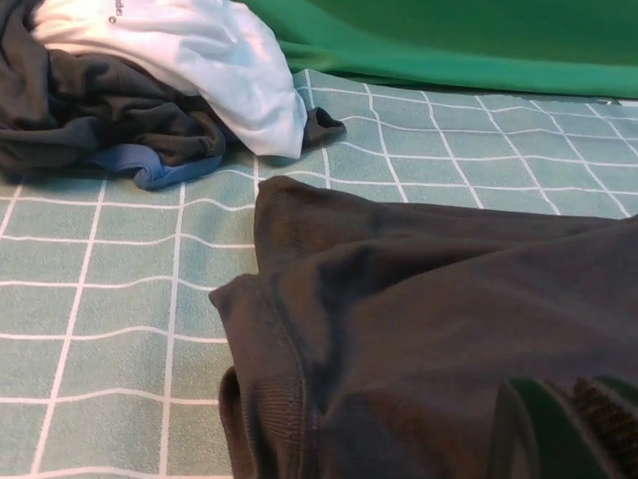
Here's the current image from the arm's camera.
The spot at x=123, y=38 and the shirt @ x=486, y=309: which of them is farther from the lens?

The farther one is the spot at x=123, y=38.

Who's farther from the camera here, the spot at x=431, y=343 or the spot at x=614, y=410?

I think the spot at x=431, y=343.

From where the camera stands, is the spot at x=566, y=349 or the spot at x=163, y=40 closer?

That would be the spot at x=566, y=349.

Find the depth of the spot at x=70, y=477.

272 mm.

